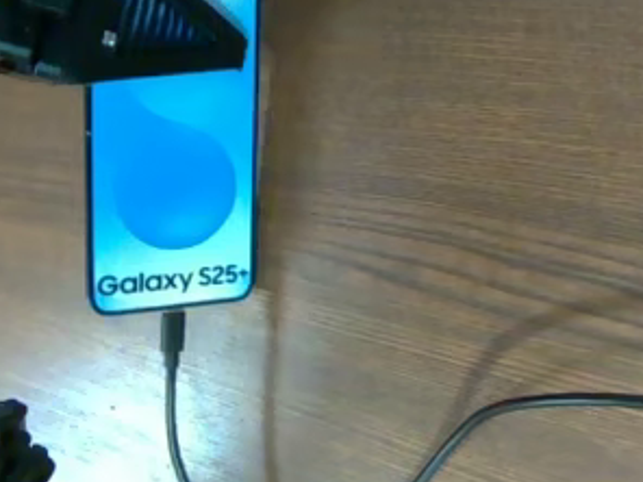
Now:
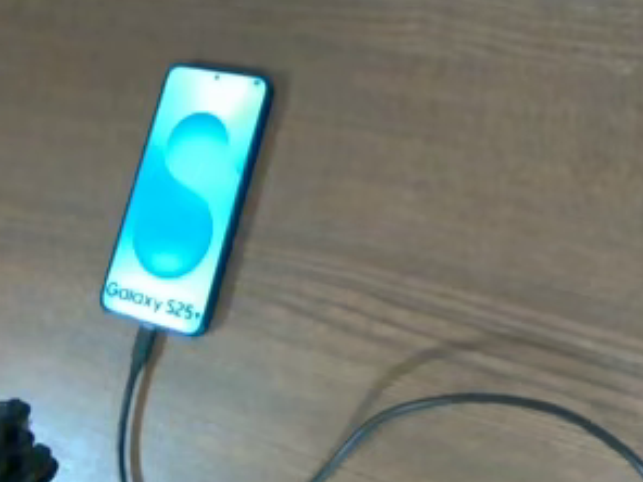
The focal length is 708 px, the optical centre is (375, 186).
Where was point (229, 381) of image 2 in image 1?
[312, 361]
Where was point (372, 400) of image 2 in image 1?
[487, 385]
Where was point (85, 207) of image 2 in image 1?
hidden
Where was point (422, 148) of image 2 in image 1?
[522, 45]
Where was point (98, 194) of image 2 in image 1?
hidden
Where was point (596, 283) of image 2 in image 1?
out of view
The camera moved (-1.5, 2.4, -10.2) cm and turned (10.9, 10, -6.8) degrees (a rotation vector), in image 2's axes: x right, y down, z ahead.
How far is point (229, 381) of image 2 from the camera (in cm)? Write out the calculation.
In image 1: (312, 361)
Lens distortion: small
Corrected for the turn = (312, 361) rotated by (-10.9, -10, 6.8) degrees = (144, 505)
Parallax in y = 505 - 381 = 124 px
Pixels from centre = 505 - 186 = 319 px
Depth = (focal length × move down - pixels from centre × move ahead) / parallax = (708 × 2.4 - 319 × (-10.2)) / 124 = (1699.2 - (-3253.8)) / 124 = 4953 / 124 = 39.9 cm
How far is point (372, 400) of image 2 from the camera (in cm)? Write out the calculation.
In image 1: (487, 385)
Lens distortion: small
Corrected for the turn = (487, 385) rotated by (-10.9, -10, 6.8) degrees = (332, 543)
Parallax in y = 543 - 400 = 143 px
Pixels from centre = 543 - 186 = 357 px
Depth = (focal length × move down - pixels from centre × move ahead) / parallax = (708 × 2.4 - 357 × (-10.2)) / 143 = (1699.2 - (-3641.4)) / 143 = 5340.6 / 143 = 37.3 cm
